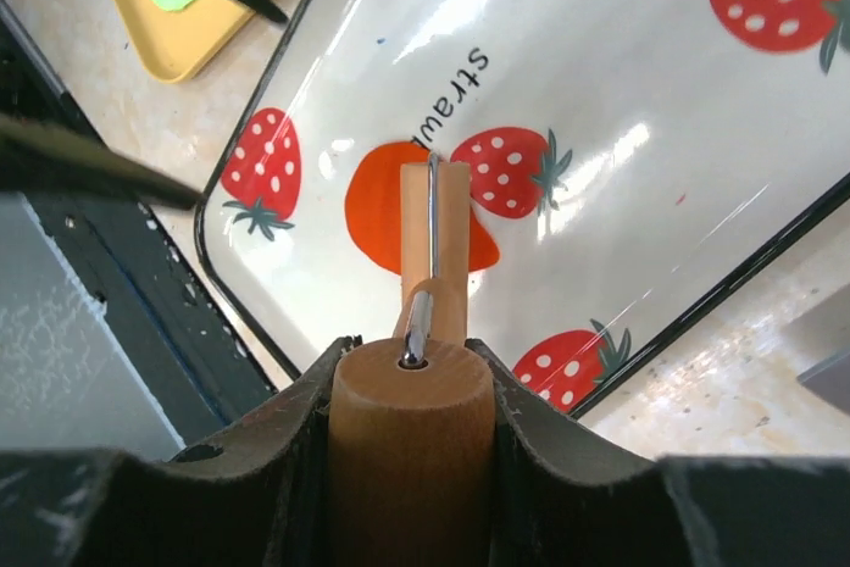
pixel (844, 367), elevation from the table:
3.2cm
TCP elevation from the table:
14.6cm
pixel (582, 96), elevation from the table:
0.0cm
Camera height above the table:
27.1cm
